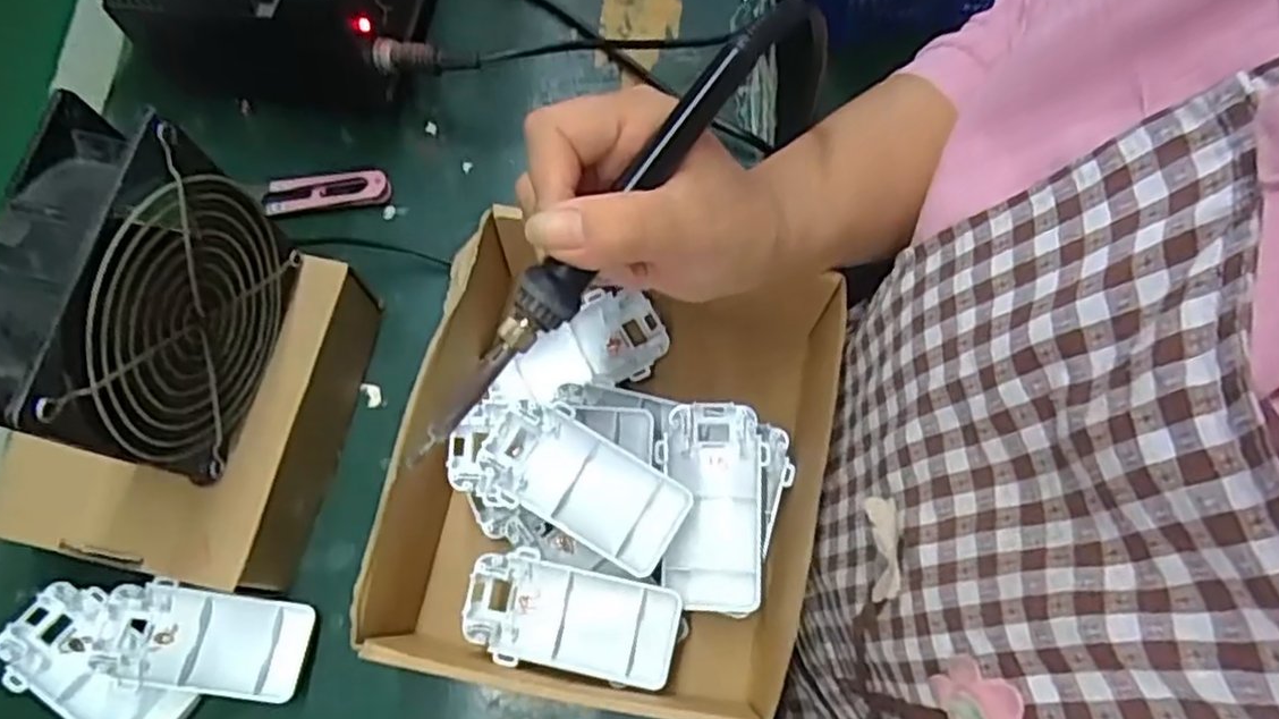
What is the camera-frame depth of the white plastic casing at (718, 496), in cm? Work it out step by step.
Opposite edges: (709, 404), (713, 614)
True size across the line of sight ≈ 9.9 cm
Size in the image = √((713 - 709)² + (614 - 404)²) = 210 px
Focal length ≈ 800 px
Depth = focal length × true size / size in the image = 800 × 9.9 / 210 = 37.7 cm
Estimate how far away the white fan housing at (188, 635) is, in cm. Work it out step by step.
Opposite edges: (94, 623), (307, 657)
True size across the line of sight ≈ 10.3 cm
Size in the image = √((307 - 94)² + (657 - 623)²) = 216 px
Depth = focal length × true size / size in the image = 800 × 10.3 / 216 = 38.1 cm
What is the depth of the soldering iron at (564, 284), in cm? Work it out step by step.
Opposite edges: (814, 6), (415, 458)
True size across the line of sight ≈ 21.2 cm
Size in the image = √((814 - 415)² + (458 - 6)²) = 603 px
Depth = focal length × true size / size in the image = 800 × 21.2 / 603 = 28.1 cm
